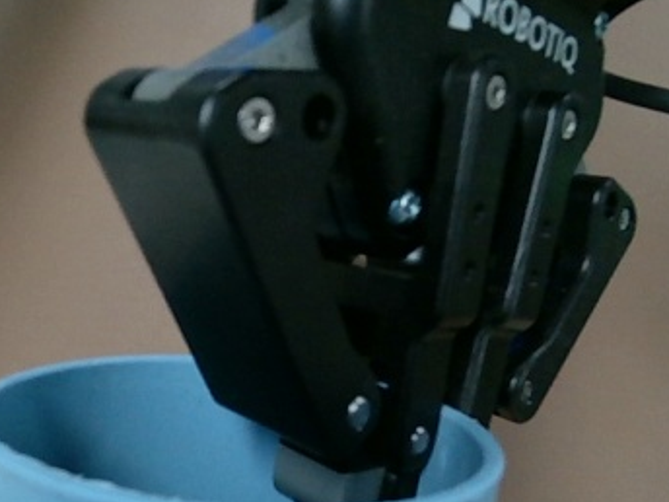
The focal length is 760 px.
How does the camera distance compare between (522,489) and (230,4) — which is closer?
(522,489)

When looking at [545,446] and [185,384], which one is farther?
[545,446]

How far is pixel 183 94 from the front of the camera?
0.363ft

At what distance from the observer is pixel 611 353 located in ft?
2.039

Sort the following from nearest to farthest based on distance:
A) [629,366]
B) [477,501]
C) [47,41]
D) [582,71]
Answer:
[477,501] → [582,71] → [629,366] → [47,41]

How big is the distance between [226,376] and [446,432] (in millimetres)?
44

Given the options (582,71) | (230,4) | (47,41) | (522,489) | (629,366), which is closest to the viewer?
(582,71)

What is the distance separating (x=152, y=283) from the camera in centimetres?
60.7

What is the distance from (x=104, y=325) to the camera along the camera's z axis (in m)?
0.579

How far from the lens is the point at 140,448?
15.8 cm

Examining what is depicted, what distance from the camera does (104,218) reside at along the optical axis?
0.635 meters

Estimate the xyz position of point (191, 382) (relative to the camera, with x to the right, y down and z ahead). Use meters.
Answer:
(-0.031, 0.028, 0.159)

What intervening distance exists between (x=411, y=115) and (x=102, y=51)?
679 millimetres

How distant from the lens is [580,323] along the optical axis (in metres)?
0.188

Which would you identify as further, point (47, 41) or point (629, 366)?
point (47, 41)

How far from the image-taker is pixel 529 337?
182mm

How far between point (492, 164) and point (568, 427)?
0.482m

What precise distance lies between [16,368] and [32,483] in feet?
1.651

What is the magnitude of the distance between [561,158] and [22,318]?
20.18 inches

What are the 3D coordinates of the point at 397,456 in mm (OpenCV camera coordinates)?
(12, 39, 142)

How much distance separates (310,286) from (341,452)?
33 millimetres

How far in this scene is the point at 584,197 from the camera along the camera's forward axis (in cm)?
18.3

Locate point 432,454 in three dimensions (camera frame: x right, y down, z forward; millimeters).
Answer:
(19, 40, 149)
